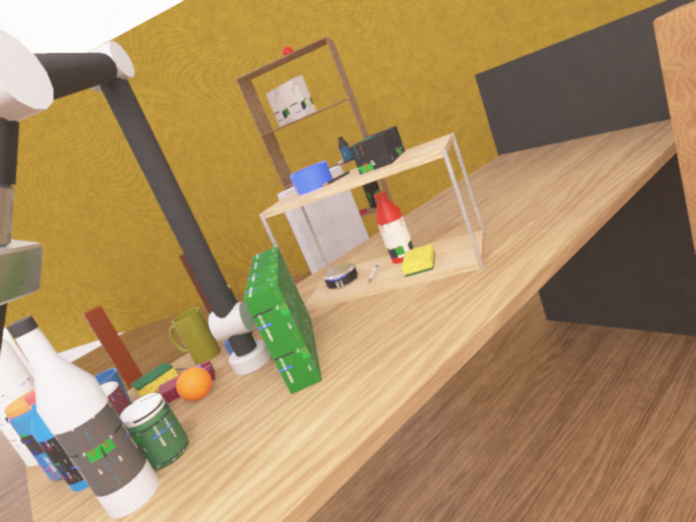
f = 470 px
Input: Where along the depth axis is the mug at (195, 336), counting from the camera in inches?
Output: 41.3 in
Input: Which would the camera see as farther away: pixel (423, 281) or the jar at (156, 430)?
Output: pixel (423, 281)
Input: How far apart are pixel (558, 177) and the box at (378, 150) in real space, point to point in inches?
Output: 25.6 in
